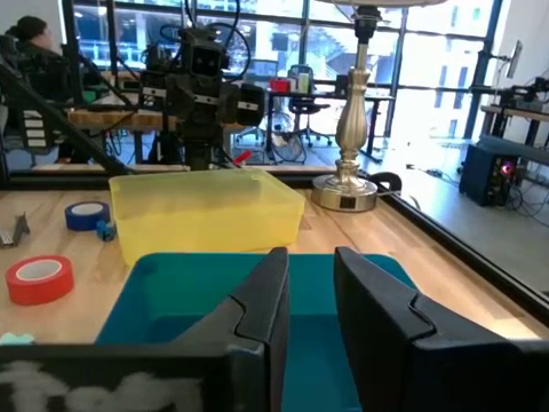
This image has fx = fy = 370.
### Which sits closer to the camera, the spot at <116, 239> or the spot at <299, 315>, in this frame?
spot at <299, 315>

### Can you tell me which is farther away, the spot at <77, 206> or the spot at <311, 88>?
spot at <311, 88>

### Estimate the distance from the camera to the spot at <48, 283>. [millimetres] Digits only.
389

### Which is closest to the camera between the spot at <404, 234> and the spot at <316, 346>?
spot at <316, 346>

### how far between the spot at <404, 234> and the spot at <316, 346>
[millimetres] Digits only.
308

